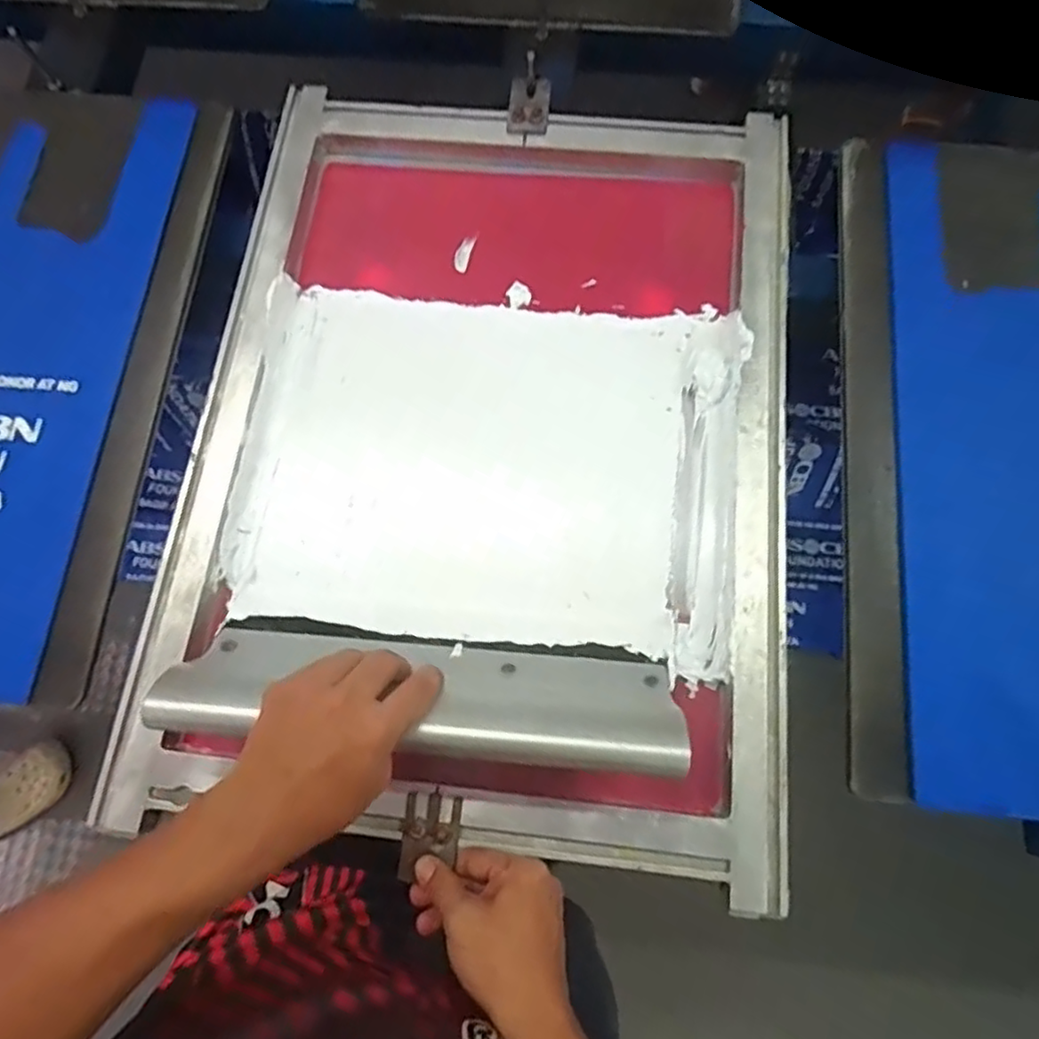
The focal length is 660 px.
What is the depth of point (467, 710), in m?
0.43
